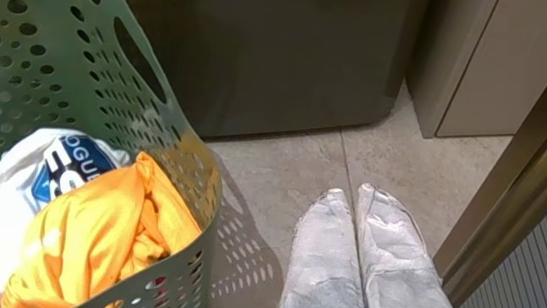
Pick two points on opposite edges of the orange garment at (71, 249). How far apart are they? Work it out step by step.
True size ≈ 22.4 cm
Edge pixels: (1, 288), (178, 191)
Size in pixels = √((178 - 1)² + (288 - 191)²) = 202 px
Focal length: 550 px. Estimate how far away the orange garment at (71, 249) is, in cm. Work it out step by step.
Distance = focal length × true size / size in pixels = 550 × 22.4 / 202 = 61.0 cm
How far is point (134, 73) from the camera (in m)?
0.569
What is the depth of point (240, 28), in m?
0.671
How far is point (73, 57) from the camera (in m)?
0.658
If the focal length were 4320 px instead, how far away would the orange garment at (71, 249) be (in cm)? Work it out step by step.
Distance = focal length × true size / size in pixels = 4320 × 22.4 / 202 = 479.0 cm
